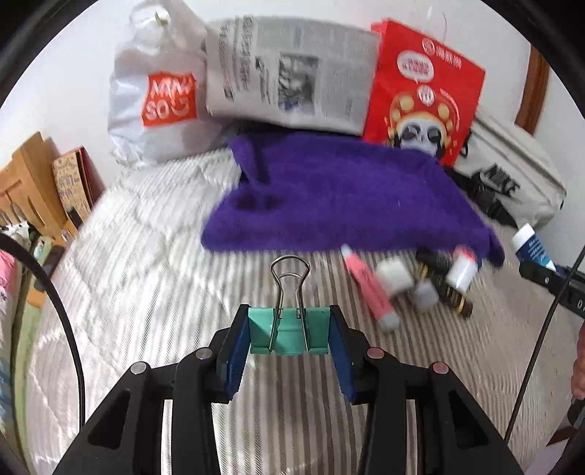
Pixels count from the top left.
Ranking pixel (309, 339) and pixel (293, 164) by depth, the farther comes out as pixel (293, 164).
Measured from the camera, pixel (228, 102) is 0.218 meters away.
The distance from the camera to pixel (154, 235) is 0.215 meters.
